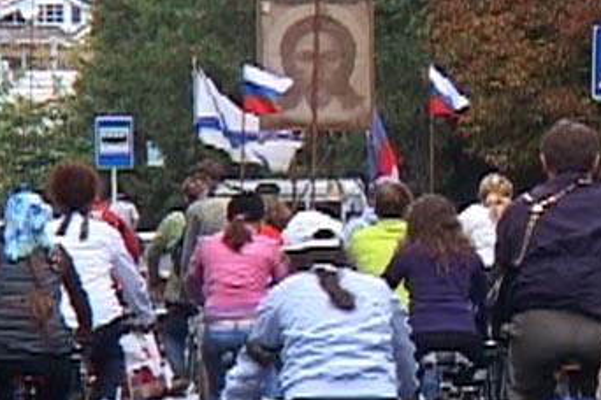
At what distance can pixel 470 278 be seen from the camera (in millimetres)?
18313

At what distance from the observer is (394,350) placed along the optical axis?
1161cm

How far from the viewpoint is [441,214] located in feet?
57.6

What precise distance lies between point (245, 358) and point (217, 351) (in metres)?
7.83

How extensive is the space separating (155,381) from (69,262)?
517cm

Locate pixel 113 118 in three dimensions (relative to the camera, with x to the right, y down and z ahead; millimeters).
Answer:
(-3017, -1317, 54370)

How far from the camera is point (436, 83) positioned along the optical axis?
118 ft

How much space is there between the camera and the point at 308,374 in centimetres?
1129

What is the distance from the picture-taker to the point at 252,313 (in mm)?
19355

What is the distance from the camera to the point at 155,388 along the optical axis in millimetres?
22445

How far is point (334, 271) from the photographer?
1161cm

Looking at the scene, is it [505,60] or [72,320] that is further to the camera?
[505,60]

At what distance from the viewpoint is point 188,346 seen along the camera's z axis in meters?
28.5

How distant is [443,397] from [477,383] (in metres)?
1.27

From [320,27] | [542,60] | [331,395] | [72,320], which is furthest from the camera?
[542,60]

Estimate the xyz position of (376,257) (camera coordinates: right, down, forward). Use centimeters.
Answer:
(44, 33, 1937)

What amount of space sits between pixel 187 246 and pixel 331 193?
2621cm

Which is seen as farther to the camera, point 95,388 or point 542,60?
point 542,60

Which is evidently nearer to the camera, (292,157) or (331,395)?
(331,395)

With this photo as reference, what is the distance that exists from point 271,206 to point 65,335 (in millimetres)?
8428

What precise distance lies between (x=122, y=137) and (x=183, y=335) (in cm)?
2370

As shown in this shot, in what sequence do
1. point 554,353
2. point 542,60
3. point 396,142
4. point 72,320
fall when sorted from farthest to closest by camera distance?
point 396,142 → point 542,60 → point 72,320 → point 554,353

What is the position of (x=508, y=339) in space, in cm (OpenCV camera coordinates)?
(90, 61, 1459)
